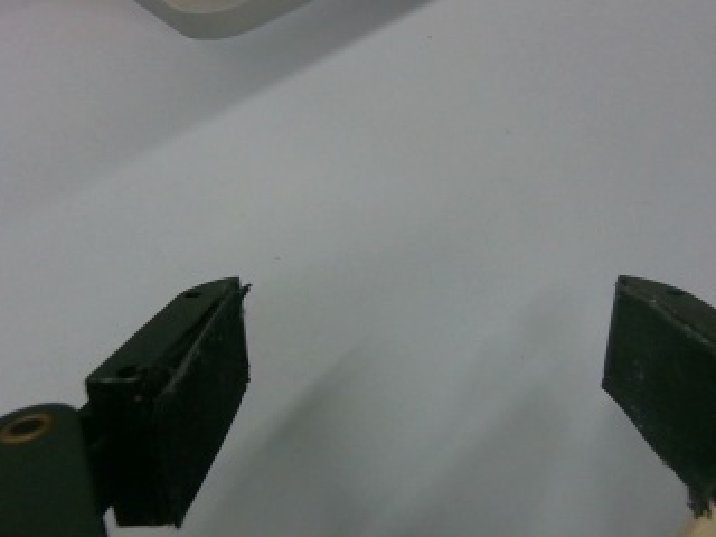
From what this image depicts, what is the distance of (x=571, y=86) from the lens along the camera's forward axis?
18.6 centimetres

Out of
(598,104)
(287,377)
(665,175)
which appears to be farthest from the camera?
(598,104)

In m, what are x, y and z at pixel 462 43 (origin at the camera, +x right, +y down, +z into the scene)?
(0.046, -0.098, 0.209)

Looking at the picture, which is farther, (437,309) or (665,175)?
(665,175)

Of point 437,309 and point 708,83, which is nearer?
point 437,309

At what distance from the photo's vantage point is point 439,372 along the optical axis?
12.2 cm

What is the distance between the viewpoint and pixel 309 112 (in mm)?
188

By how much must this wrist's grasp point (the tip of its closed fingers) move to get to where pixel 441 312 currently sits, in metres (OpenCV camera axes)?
(0.006, 0.004, 0.019)

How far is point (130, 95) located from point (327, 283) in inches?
5.09

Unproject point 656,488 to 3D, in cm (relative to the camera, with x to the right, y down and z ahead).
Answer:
(6.6, 4.8, 10.2)

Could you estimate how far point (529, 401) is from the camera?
115 millimetres

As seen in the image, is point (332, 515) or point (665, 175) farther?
point (665, 175)

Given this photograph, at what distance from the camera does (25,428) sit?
6.6 cm

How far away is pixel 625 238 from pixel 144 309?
142 millimetres

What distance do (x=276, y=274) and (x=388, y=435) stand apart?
0.057 m

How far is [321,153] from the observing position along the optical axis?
174 mm

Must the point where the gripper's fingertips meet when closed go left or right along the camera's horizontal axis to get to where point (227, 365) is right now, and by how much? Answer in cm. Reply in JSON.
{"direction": "left", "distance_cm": 4.0}

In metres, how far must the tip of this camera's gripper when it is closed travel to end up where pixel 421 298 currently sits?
0.022

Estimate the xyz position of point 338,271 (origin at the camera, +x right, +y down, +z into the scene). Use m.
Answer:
(-0.005, 0.001, 0.143)

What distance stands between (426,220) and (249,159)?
0.224 ft

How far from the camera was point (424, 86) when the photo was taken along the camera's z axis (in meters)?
0.193

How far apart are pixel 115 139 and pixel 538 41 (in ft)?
0.584

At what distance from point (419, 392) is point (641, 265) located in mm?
76

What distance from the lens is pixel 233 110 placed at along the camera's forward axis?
19.2 cm

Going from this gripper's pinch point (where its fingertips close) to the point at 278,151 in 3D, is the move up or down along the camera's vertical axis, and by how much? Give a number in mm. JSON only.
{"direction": "up", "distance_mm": 50}

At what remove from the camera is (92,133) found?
0.626 ft

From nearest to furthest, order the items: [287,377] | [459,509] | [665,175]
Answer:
[459,509] < [287,377] < [665,175]
